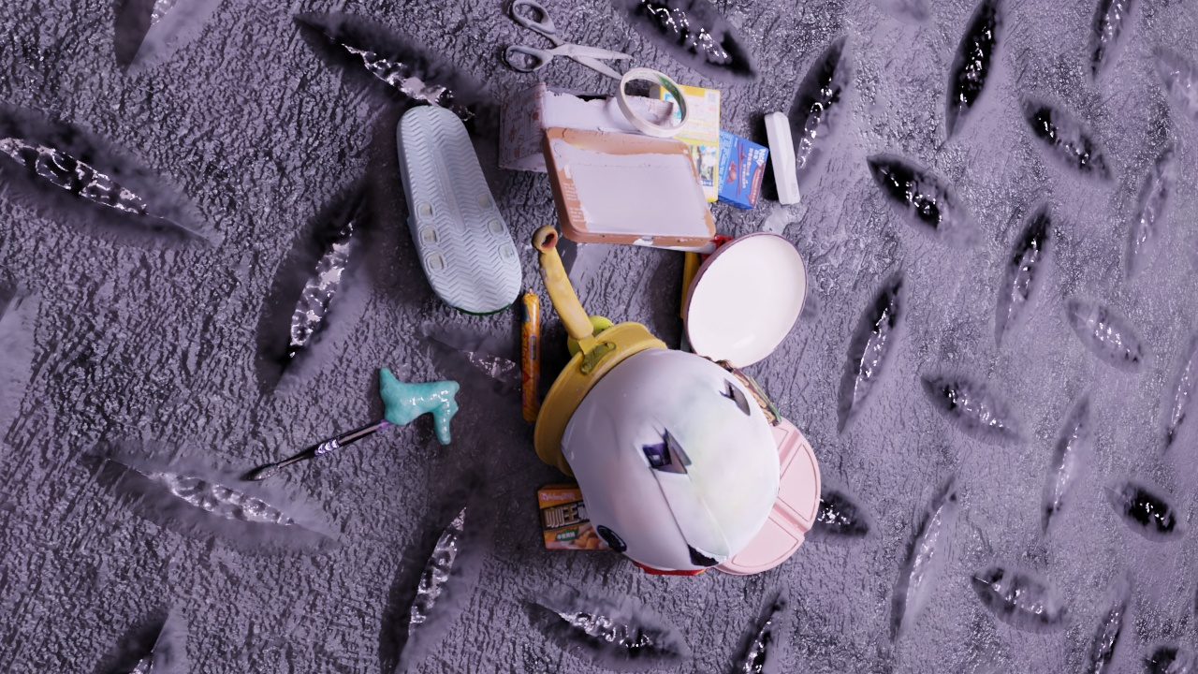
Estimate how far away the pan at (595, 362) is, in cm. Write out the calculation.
Edge pixels: (551, 225), (553, 466)
True size parallel to the image plane ≈ 26.5 cm
Size in the image = √((553 - 551)² + (466 - 225)²) = 241 px
Focal length ≈ 860 px
Depth = focal length × true size / size in the image = 860 × 26.5 / 241 = 94.6 cm
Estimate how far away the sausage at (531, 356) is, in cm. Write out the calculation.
Edge pixels: (530, 291), (530, 423)
True size parallel to the image plane ≈ 15.8 cm
Size in the image = 423 - 291 = 132 px
Depth = focal length × true size / size in the image = 860 × 15.8 / 132 = 102.9 cm
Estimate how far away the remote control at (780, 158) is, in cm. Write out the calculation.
Edge pixels: (774, 111), (791, 204)
True size parallel to the image plane ≈ 12.8 cm
Size in the image = √((791 - 774)² + (204 - 111)²) = 95 px
Depth = focal length × true size / size in the image = 860 × 12.8 / 95 = 115.9 cm
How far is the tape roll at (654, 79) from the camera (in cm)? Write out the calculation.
Edge pixels: (617, 102), (686, 102)
True size parallel to the image plane ≈ 7.6 cm
Size in the image = 686 - 617 = 69 px
Depth = focal length × true size / size in the image = 860 × 7.6 / 69 = 94.7 cm
